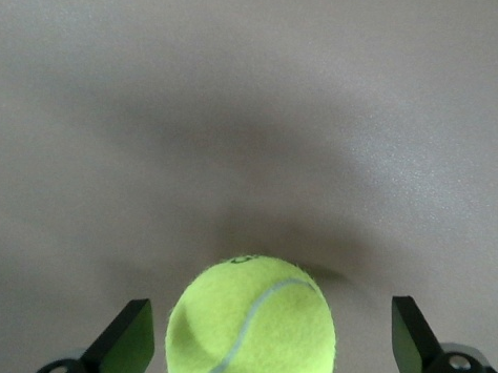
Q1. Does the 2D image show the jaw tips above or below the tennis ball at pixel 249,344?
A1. Above

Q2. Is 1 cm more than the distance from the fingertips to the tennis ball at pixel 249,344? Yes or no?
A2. No

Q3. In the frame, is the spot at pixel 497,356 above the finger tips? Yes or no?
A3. No

